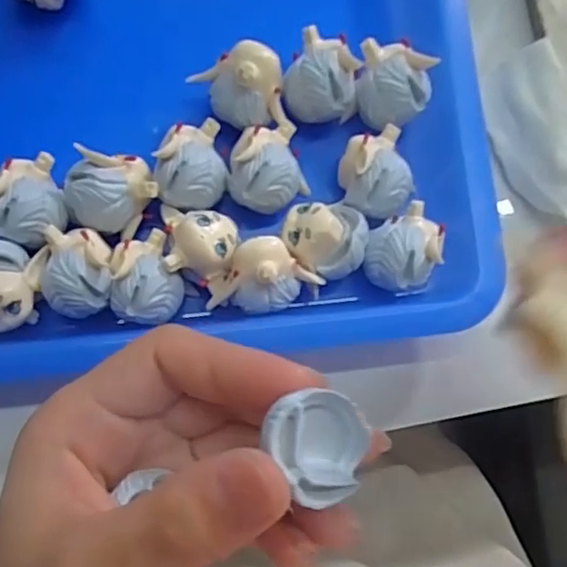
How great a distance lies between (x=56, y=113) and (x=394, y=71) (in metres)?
0.124

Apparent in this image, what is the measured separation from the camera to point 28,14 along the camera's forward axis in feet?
0.744

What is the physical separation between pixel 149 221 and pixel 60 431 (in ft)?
0.282

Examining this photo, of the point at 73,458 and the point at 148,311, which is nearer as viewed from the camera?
the point at 73,458

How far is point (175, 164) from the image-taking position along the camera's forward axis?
20.1cm

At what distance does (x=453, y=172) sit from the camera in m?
0.221

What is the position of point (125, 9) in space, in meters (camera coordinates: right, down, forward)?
(-0.059, -0.101, 0.239)

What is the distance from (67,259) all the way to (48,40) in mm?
92

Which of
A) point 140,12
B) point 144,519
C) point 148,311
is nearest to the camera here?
point 144,519

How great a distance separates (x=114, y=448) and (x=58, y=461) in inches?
0.54

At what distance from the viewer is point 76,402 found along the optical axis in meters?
0.149

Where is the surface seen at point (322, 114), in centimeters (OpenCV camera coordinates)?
(1.3, -5.7, 22.2)

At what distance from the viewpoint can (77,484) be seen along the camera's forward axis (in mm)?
143

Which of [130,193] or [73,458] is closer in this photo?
[73,458]

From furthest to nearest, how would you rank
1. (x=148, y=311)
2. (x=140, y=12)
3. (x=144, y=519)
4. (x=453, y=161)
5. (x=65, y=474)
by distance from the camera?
(x=140, y=12) → (x=453, y=161) → (x=148, y=311) → (x=65, y=474) → (x=144, y=519)

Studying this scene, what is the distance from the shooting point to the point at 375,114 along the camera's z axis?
223 mm

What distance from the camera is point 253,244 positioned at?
197mm

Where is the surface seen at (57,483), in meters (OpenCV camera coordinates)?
(-0.054, 0.048, 0.143)

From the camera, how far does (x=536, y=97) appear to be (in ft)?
0.779

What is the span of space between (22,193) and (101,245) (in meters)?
0.029

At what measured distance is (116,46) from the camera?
241 millimetres

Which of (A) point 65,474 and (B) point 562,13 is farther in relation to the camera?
(B) point 562,13
